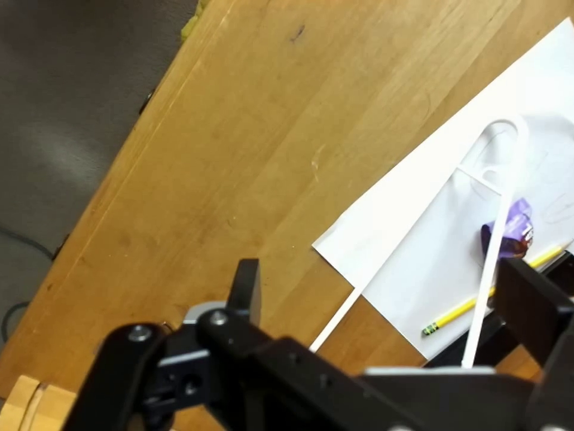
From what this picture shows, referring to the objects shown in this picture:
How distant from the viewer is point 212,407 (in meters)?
0.115

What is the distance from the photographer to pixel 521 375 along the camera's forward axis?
0.469 metres

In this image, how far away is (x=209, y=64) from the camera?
324 millimetres

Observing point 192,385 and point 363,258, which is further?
point 363,258

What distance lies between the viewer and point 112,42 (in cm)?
98.6

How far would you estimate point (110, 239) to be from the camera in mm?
365

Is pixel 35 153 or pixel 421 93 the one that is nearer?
pixel 421 93

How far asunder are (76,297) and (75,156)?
794 millimetres

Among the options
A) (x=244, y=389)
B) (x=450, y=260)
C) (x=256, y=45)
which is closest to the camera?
(x=244, y=389)

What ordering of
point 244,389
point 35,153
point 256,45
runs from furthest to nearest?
point 35,153, point 256,45, point 244,389

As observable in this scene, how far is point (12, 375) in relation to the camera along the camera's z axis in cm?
40.0

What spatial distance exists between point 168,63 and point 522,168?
846 mm

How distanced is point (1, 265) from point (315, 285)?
42.06 inches

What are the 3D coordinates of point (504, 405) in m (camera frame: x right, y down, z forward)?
(0.043, 0.037, 0.085)

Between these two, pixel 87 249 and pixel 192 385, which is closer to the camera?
pixel 192 385

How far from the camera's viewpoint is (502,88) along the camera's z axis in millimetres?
358

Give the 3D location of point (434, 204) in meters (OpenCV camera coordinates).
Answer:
(0.132, -0.010, 0.390)

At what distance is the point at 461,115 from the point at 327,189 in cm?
12.7

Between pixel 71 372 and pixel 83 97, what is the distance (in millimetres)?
792

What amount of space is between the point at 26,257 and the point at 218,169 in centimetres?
101.9

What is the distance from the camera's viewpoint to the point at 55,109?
1.027 meters

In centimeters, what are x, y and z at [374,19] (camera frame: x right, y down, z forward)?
(6.6, -14.6, 32.7)

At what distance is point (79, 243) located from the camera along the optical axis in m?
0.367
